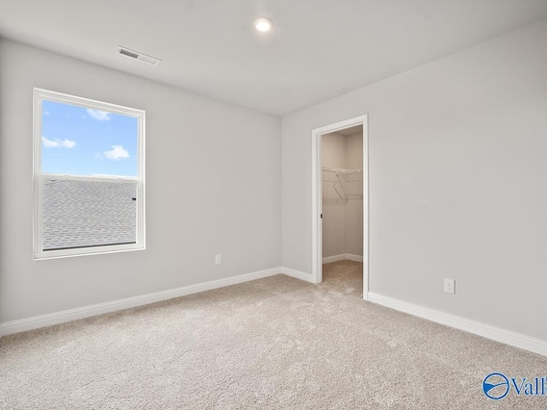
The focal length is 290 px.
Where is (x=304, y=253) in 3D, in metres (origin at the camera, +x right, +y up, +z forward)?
(0.46, -0.70, 4.22)

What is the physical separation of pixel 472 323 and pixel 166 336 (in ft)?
8.56

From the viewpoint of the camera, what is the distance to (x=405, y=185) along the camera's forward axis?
299cm

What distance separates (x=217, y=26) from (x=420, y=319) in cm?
314

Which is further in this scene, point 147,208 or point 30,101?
point 147,208

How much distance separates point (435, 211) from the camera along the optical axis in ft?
9.03

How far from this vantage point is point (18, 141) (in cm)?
254

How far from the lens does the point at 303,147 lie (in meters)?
4.19

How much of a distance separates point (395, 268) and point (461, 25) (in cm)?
223

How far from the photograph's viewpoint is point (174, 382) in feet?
6.02

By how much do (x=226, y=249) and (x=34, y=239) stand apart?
2.01 meters

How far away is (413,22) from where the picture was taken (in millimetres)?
2180

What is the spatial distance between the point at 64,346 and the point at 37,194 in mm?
1350

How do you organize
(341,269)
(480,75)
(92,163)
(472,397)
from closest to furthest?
1. (472,397)
2. (480,75)
3. (92,163)
4. (341,269)

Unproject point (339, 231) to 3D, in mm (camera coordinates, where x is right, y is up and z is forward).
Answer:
(1287, -515, 5662)

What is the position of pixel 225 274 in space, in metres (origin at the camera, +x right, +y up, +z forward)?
(-0.64, -0.94, 3.94)

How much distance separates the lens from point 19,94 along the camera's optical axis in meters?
2.55

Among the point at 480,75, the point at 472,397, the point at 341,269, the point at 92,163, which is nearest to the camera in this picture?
the point at 472,397

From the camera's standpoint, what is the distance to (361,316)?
2864mm

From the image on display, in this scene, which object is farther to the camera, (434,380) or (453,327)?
(453,327)

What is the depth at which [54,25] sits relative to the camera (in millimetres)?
2287

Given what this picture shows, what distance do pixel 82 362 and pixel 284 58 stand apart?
2.95 meters
